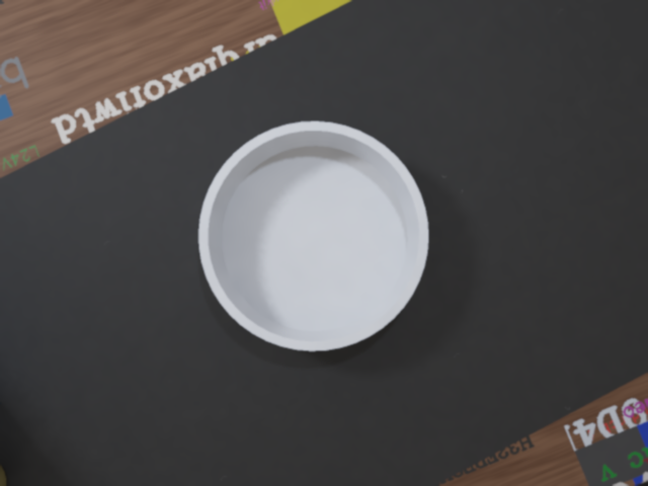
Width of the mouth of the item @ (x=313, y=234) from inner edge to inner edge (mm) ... 117
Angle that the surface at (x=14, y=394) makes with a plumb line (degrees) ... 90
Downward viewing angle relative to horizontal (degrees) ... 87
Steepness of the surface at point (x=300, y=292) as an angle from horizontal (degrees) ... 0
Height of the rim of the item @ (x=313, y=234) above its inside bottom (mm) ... 28
